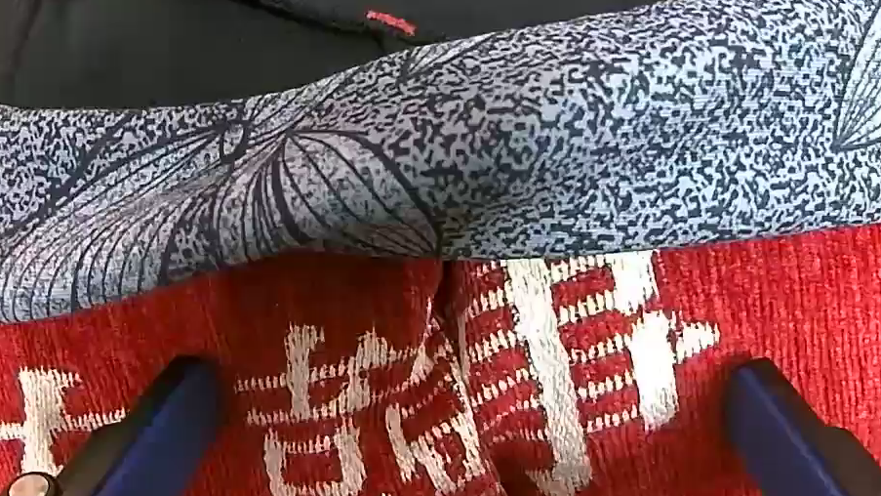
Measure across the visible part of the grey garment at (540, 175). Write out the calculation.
Actual span ≈ 3.1 cm
Edges: (522, 28), (551, 257)
Span in the image = √((551 − 522)² + (257 − 28)²) = 231 px
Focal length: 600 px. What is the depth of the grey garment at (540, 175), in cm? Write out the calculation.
Distance = focal length × actual span ÷ span in the image = 600 × 3.1 ÷ 231 = 8.1 cm
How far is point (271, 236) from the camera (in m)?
0.076
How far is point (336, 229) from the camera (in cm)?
7.6
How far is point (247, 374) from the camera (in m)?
0.101
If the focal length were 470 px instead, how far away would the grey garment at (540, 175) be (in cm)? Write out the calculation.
Distance = focal length × actual span ÷ span in the image = 470 × 3.1 ÷ 231 = 6.3 cm
